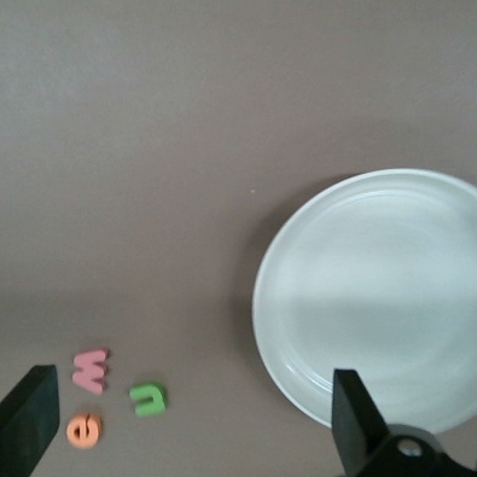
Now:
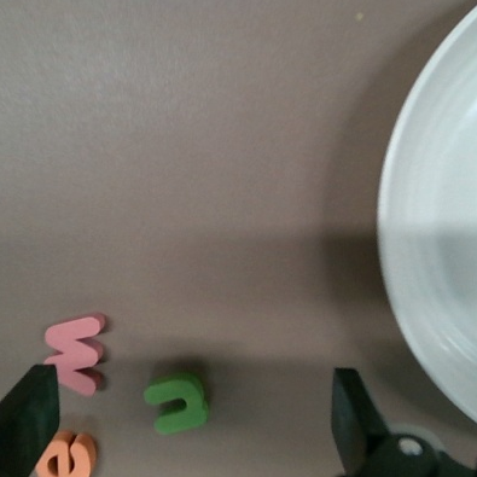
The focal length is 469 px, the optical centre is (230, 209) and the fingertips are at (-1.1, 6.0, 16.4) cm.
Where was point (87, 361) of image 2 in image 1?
[97, 375]
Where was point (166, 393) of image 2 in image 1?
[142, 393]
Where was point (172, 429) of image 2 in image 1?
[145, 413]
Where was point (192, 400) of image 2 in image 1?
[157, 397]
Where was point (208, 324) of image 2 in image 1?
[166, 354]
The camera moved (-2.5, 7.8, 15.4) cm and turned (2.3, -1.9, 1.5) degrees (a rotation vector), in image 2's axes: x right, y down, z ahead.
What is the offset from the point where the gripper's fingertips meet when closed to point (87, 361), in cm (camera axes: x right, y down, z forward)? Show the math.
Same point in image 1: (97, 375)
Lens distortion: small
Without the rotation = (97, 375) rotated by (-2.3, 1.9, -1.5) degrees = (116, 398)
Disparity in y = 398 − 361 = 37 px
Pixels from centre = 398 − 209 = 189 px
Depth = (focal length × move down − pixels from centre × move ahead) ÷ disparity = (469 × 7.8 − 189 × 15.4) ÷ 37 = (3658.2 − 2910.6) ÷ 37 = 747.6 ÷ 37 = 20.2 cm
Right of the camera = (x − centre x) × depth ÷ focal length = (87 − 230) × 20.2 ÷ 469 = -6.2 cm
Down from the camera = (y − centre y) × depth ÷ focal length = (361 − 209) × 20.2 ÷ 469 = 6.5 cm
Offset = (right, down, depth) − fingertips = (-6.2, 6.5, 20.2) − (-1.1, 6.0, 16.4) = (-5.1, 0.5, 3.8) cm
Between the fingers? no
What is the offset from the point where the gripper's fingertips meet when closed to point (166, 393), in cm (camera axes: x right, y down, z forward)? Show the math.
Same point in image 1: (142, 393)
Lens distortion: small
Without the rotation = (142, 393) rotated by (-2.3, 1.9, -1.5) degrees = (162, 416)
Disparity in y = 416 − 393 = 23 px
Pixels from centre = 416 − 209 = 207 px
Depth = (focal length × move down − pixels from centre × move ahead) ÷ disparity = (469 × 7.8 − 207 × 15.4) ÷ 23 = (3658.2 − 3187.8) ÷ 23 = 470.4 ÷ 23 = 20.5 cm
Right of the camera = (x − centre x) × depth ÷ focal length = (166 − 230) × 20.5 ÷ 469 = -2.8 cm
Down from the camera = (y − centre y) × depth ÷ focal length = (393 − 209) × 20.5 ÷ 469 = 8.0 cm
Offset = (right, down, depth) − fingertips = (-2.8, 8.0, 20.5) − (-1.1, 6.0, 16.4) = (-1.7, 2.0, 4.1) cm
Between the fingers? no
